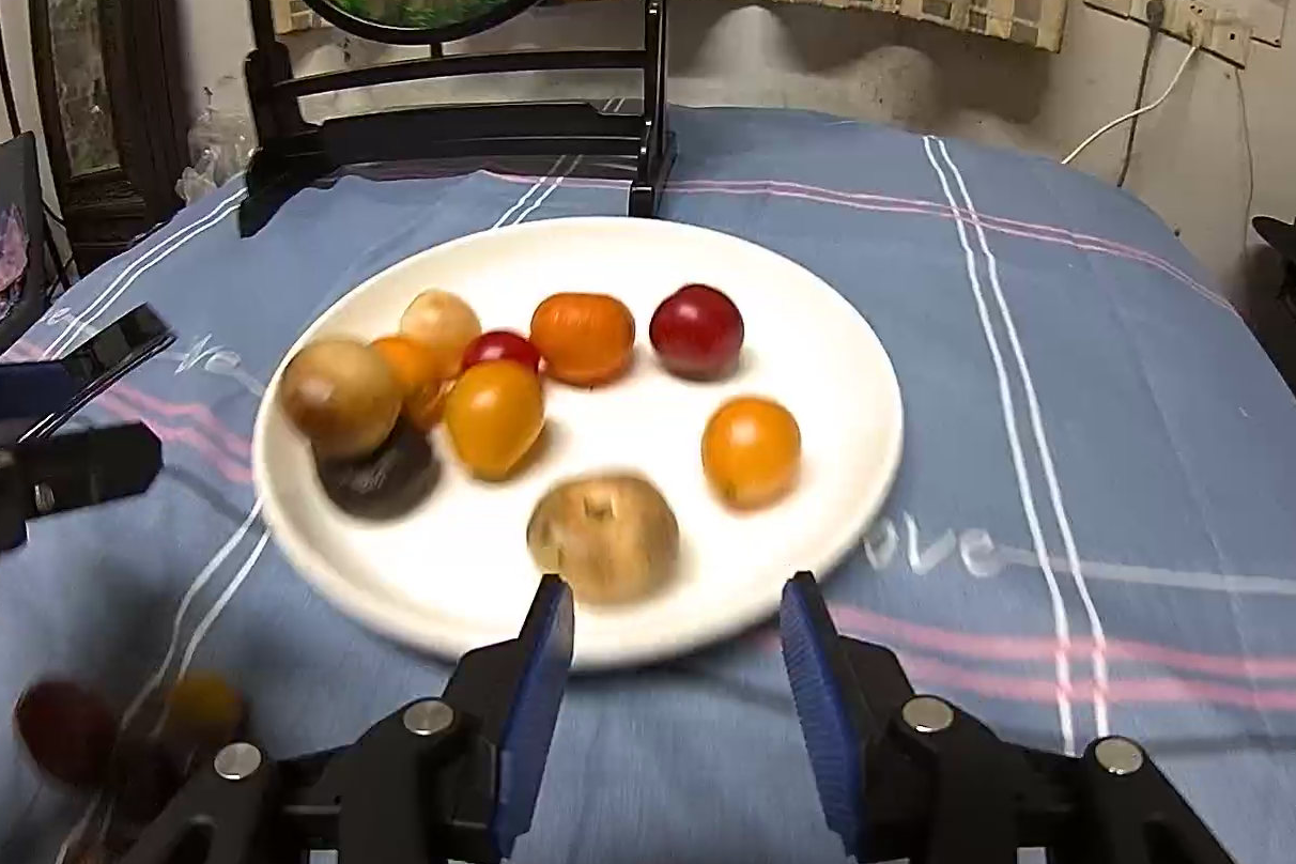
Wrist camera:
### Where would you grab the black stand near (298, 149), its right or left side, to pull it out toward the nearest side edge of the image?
left

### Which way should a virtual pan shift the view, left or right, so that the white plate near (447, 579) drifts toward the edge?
right

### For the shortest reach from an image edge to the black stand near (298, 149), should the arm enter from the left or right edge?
left

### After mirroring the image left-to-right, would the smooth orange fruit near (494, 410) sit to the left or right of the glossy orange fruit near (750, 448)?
right

